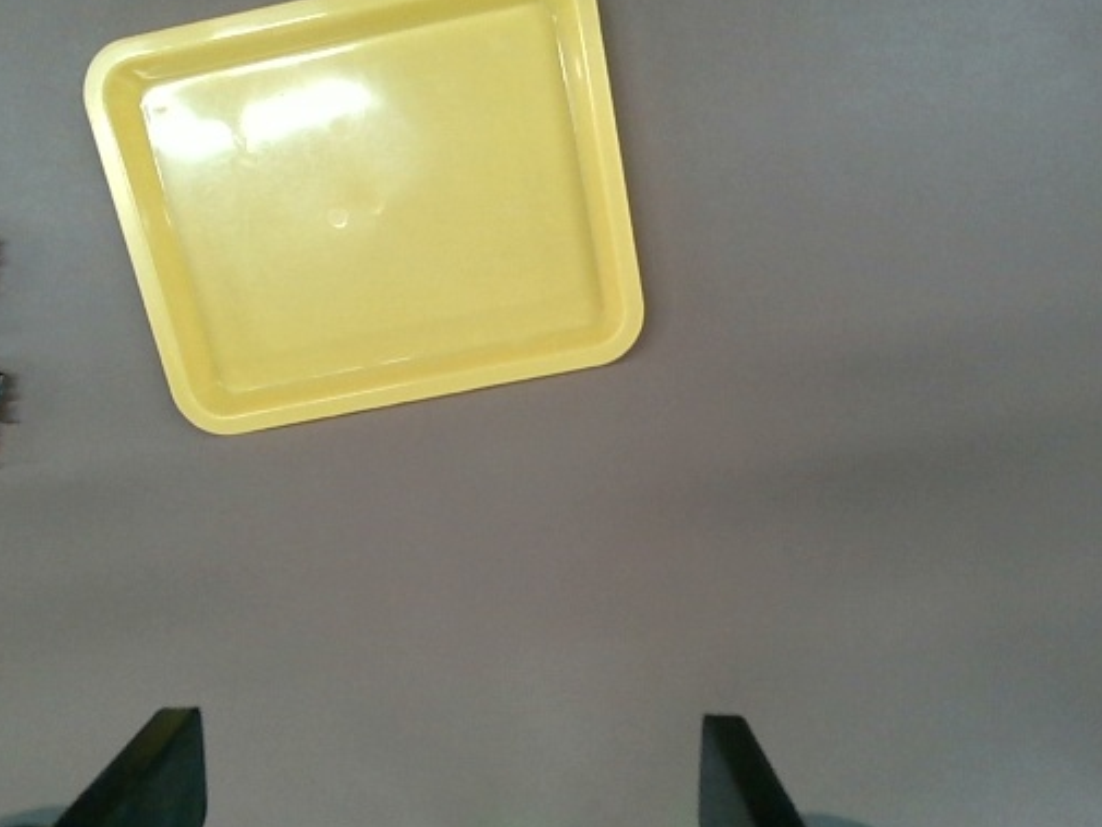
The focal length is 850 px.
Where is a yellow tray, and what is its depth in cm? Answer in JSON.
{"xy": [369, 190], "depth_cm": 58.2}
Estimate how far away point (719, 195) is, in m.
0.579
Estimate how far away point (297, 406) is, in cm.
59.9
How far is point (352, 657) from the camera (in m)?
0.669
